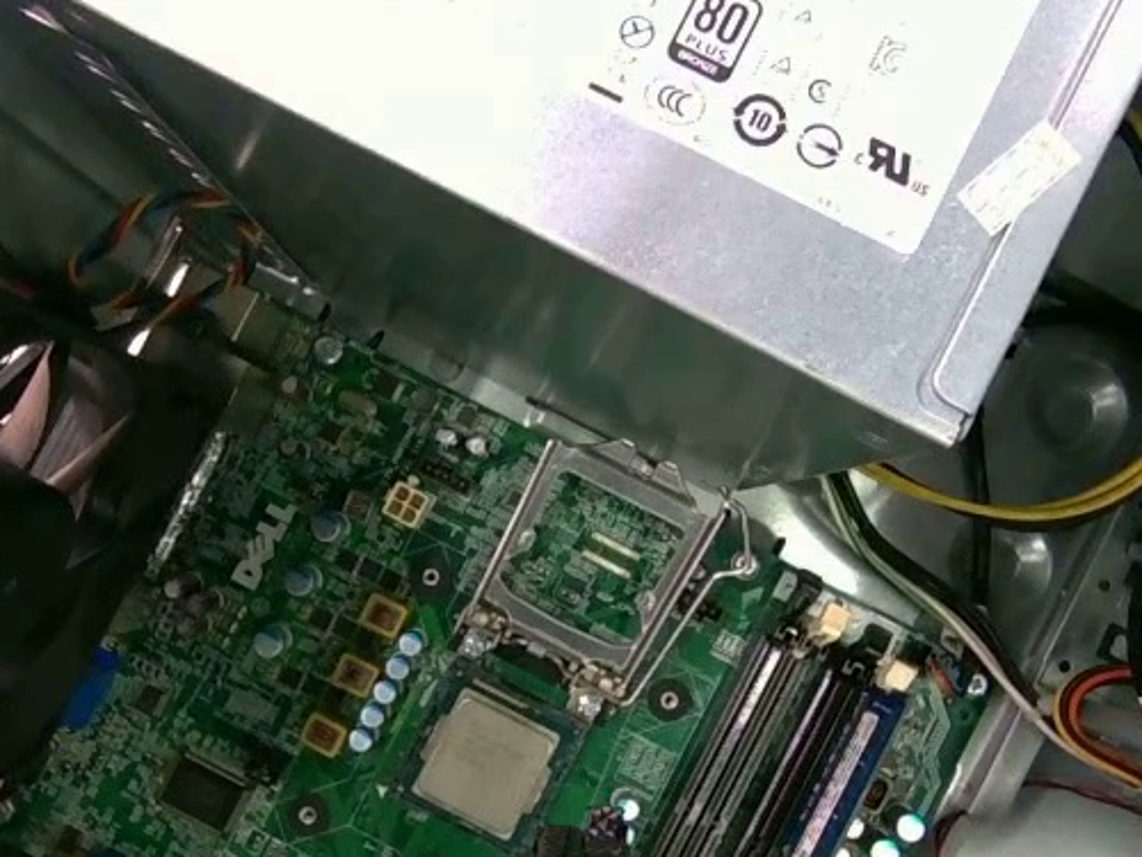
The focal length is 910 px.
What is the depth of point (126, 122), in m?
0.163
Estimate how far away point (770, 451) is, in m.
0.172
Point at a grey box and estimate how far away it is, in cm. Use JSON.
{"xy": [553, 151], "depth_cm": 11.5}
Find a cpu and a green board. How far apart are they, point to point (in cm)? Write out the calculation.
Cpu: pixel (483, 764), depth ≈ 24.8 cm
Green board: pixel (234, 700), depth ≈ 25.4 cm
Offset in the image plane ≈ 7.2 cm
Depth offset = 25.4 - 24.8 = 0.6 cm
Total distance = √(offset in the image plane² + depth offset²) = √(7.2² + 0.6²) = 7.2 cm
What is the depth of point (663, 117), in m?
0.115
